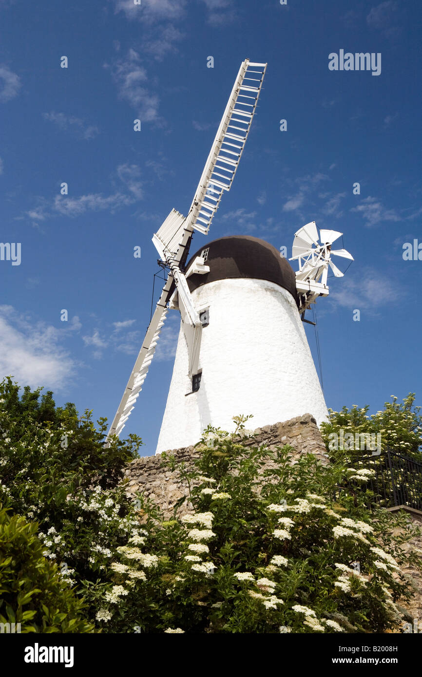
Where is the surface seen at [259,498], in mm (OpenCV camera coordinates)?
(660, 2180, 6949)

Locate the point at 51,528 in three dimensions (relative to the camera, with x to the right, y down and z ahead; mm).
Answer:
(-1937, 2311, 6211)

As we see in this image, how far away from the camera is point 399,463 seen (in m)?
9.90

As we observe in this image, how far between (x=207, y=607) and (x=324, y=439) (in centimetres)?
572

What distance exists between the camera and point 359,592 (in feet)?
19.2

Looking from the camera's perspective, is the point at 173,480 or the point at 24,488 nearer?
the point at 24,488

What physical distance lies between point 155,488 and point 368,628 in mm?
5581

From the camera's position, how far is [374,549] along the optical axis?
20.2ft

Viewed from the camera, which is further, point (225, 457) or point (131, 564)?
point (225, 457)

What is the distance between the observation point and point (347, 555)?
20.7 ft

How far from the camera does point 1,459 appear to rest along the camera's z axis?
7.54 meters

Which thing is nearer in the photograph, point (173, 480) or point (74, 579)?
point (74, 579)

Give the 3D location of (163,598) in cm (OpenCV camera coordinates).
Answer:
(-56, 312, 612)

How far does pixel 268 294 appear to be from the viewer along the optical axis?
15938mm

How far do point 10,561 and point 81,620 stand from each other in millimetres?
863

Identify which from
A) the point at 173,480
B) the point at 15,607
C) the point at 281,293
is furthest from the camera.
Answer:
the point at 281,293

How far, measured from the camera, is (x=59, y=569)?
19.0ft

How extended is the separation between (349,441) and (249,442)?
6.61ft

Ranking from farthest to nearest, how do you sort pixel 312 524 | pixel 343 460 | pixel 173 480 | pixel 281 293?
pixel 281 293 → pixel 173 480 → pixel 343 460 → pixel 312 524

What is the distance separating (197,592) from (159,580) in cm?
52

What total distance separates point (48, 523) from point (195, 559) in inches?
84.2

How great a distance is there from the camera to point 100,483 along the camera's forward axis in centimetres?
894

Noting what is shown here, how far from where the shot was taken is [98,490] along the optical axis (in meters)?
7.15
